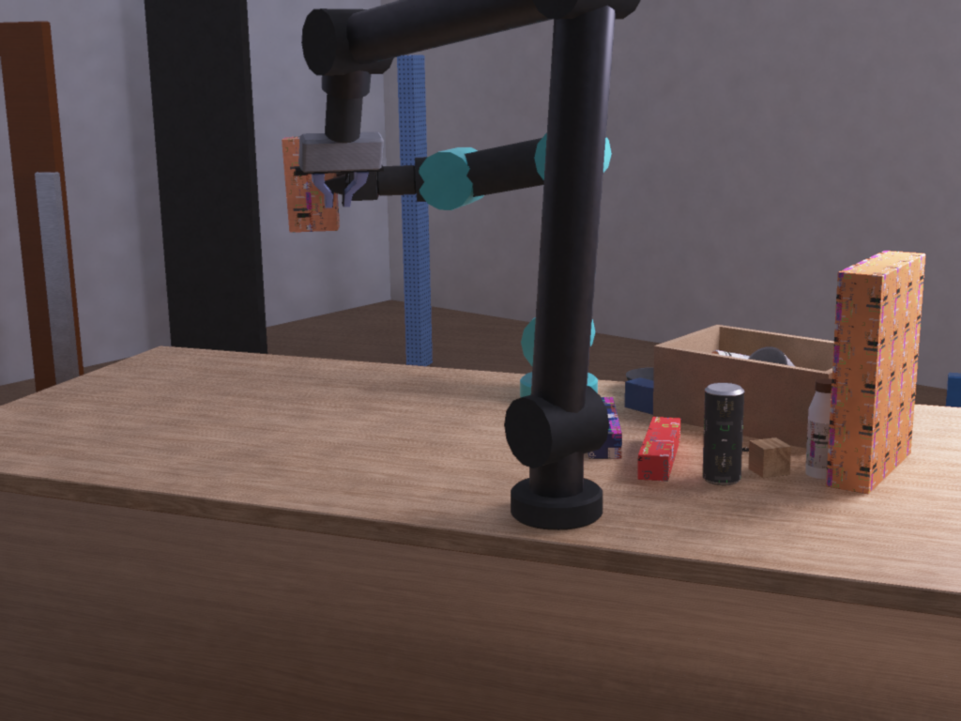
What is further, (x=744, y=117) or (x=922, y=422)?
(x=744, y=117)

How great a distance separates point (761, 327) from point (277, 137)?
90.07 inches

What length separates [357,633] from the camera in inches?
102.54

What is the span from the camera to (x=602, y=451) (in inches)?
71.02

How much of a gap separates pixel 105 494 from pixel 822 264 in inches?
136.00

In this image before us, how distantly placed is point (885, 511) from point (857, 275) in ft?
1.006

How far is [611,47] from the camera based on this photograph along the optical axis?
1.405m

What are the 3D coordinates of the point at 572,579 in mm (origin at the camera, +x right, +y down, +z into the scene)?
(215, 509, 2853)

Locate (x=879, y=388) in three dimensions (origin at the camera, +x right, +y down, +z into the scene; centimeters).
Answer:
(52.9, 3.7, 162.8)

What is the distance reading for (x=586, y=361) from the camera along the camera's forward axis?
1520 mm

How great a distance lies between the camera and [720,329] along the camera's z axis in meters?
2.116

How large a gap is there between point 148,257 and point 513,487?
12.473 feet

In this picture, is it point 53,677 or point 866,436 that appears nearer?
point 866,436

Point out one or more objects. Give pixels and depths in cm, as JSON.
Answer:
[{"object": "box", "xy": [639, 395], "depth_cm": 203.9}]

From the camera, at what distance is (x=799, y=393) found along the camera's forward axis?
1.831 m

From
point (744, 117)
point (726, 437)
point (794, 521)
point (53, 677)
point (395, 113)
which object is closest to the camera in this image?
point (794, 521)

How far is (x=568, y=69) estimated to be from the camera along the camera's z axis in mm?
1398

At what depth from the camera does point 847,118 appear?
4.445 m
